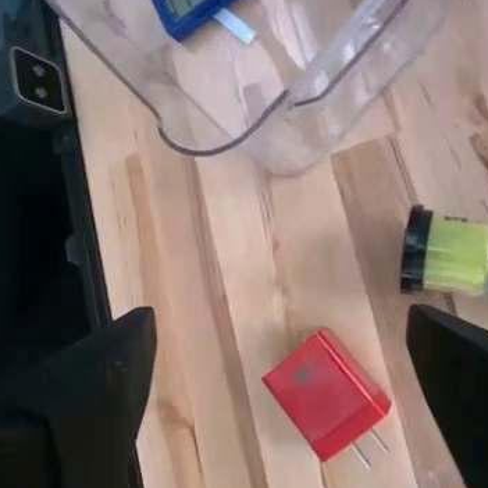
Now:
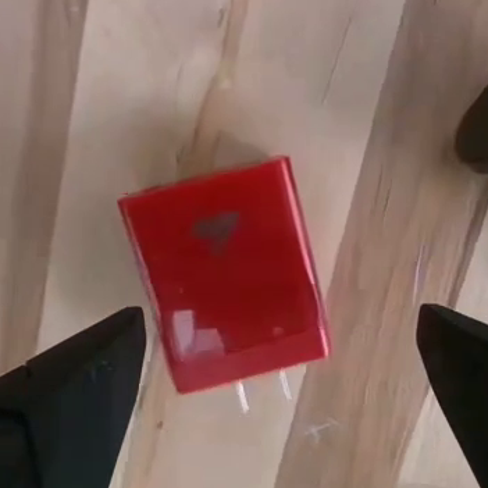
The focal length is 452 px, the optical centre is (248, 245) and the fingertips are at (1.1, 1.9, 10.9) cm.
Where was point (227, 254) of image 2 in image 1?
[310, 385]
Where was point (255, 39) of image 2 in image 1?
[294, 282]
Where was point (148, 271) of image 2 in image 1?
[282, 405]
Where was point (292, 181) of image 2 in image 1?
[332, 337]
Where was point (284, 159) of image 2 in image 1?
[324, 328]
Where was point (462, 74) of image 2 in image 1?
[393, 242]
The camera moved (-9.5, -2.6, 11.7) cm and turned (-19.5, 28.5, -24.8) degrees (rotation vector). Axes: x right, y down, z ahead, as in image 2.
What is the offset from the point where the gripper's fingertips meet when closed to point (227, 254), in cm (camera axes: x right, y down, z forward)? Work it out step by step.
In image 1: (310, 385)
Lens distortion: small
With the camera's turn undone = (310, 385) rotated by (19.5, -28.5, 24.8) degrees = (50, 196)
Shift in x = 50 - 227 = -177 px
Pixels from centre = 50 - 248 = -198 px
Depth = (focal length * move right - pixels from centre * move ahead) / shift = (452 * (-9.5) - (-198) * 11.7) / (-177) = (-4294 - (-2316.6)) / (-177) = -1977.4 / (-177) = 11.2 cm
Right of the camera = (x - centre x) * depth / focal length = (227 - 248) * 11.2 / 452 = -0.5 cm
Down from the camera = (y - centre y) * depth / focal length = (254 - 245) * 11.2 / 452 = 0.2 cm
From the fingertips = (right, down, depth) - fingertips = (-0.5, 0.2, 11.2) - (1.1, 1.9, 10.9) = (-1.6, -1.7, 0.3) cm
If I closed now, would that point be between the fingertips? maybe
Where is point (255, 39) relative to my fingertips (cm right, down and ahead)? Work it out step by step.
In image 1: (294, 282)
Lens distortion: small
With the camera's turn undone = (294, 282) rotated by (19.5, -28.5, 24.8) degrees = (76, 88)
Shift in x = 76 - 255 = -179 px
Pixels from centre = 76 - 248 = -172 px
Depth = (focal length * move right - pixels from centre * move ahead) / shift = (452 * (-9.5) - (-172) * 11.7) / (-179) = (-4294 - (-2012.4)) / (-179) = -2281.6 / (-179) = 12.7 cm
Right of the camera = (x - centre x) * depth / focal length = (255 - 248) * 12.7 / 452 = 0.2 cm
Down from the camera = (y - centre y) * depth / focal length = (39 - 245) * 12.7 / 452 = -5.8 cm
From the fingertips = (right, down, depth) - fingertips = (0.2, -5.8, 12.7) - (1.1, 1.9, 10.9) = (-0.9, -7.7, 1.8) cm
If I closed now, would that point be between the fingertips? no
